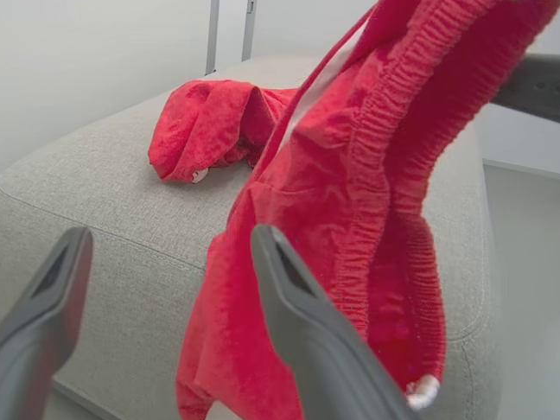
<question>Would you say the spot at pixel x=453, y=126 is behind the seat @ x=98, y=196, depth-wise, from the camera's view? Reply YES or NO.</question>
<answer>NO</answer>
